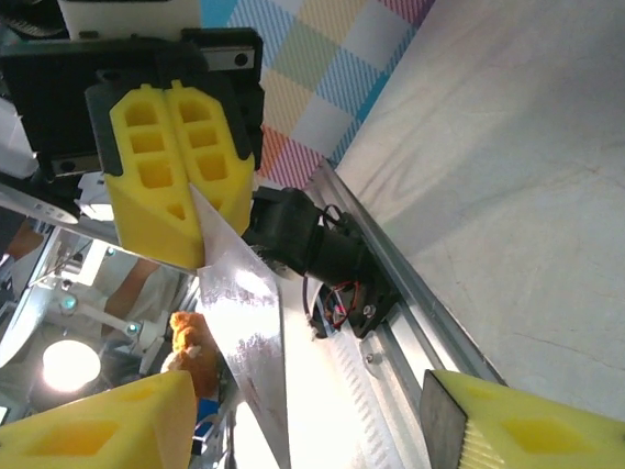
viewer distance to pixel (406, 225): 478mm
depth offset pixel (288, 124) relative to pixel (164, 25): 583mm
3D dist pixel (180, 191) to pixel (253, 291): 56mm
pixel (180, 191) compared to pixel (253, 291), nearer: pixel (253, 291)
distance from pixel (288, 124) to pixel (164, 25): 594mm
farther of pixel (311, 239) and pixel (148, 343): pixel (148, 343)
spatial distance pixel (148, 343) to pixel (406, 225): 1056mm
